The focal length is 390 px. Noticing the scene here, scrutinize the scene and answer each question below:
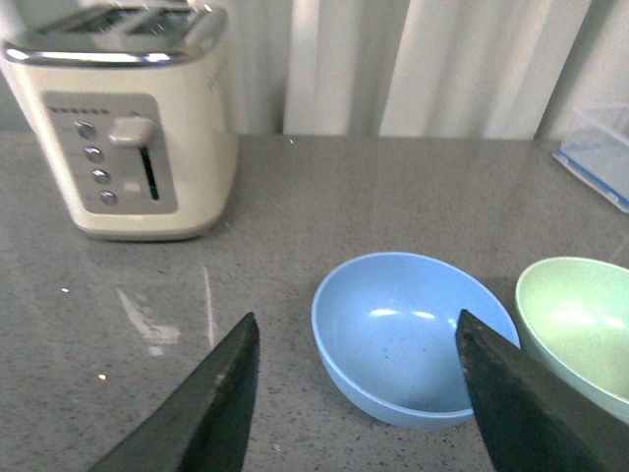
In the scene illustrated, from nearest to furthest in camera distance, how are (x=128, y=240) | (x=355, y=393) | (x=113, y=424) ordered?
(x=355, y=393) → (x=113, y=424) → (x=128, y=240)

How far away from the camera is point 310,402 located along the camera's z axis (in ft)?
0.875

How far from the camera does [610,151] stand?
51.9 cm

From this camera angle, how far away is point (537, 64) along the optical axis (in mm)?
559

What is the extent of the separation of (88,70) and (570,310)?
41.8 cm

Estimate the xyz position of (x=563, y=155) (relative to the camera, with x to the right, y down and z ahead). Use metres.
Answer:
(0.378, -0.130, 0.588)

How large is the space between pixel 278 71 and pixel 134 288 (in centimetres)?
37.9

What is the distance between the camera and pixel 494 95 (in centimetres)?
60.8

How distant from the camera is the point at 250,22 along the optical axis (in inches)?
20.28

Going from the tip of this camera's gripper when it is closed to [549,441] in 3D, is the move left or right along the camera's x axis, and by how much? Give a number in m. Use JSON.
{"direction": "right", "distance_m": 0.031}

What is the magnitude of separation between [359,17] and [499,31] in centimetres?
20.2

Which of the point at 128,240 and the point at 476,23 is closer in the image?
the point at 128,240

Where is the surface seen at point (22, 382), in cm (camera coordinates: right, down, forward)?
(-20.1, 9.7, 26.8)

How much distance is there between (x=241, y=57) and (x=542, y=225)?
443 mm

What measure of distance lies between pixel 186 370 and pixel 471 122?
56.8 cm

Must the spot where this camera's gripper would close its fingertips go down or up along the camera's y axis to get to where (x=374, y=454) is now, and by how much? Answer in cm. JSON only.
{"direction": "down", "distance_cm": 11.1}

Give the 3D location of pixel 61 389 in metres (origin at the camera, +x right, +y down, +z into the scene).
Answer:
(-0.172, 0.101, 0.265)

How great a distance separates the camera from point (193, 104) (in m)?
0.306

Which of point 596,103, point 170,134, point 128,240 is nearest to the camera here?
point 170,134

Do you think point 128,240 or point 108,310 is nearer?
point 108,310

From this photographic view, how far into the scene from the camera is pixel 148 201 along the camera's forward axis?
0.343m

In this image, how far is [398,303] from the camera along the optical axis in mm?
320

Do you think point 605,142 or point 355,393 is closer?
point 355,393

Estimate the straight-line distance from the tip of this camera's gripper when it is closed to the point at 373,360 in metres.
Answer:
0.204

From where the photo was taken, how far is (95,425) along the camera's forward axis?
24.7cm

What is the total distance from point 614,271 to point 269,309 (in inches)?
11.22

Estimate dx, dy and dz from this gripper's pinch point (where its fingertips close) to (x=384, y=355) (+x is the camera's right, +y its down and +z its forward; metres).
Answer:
(0.044, 0.064, 0.193)
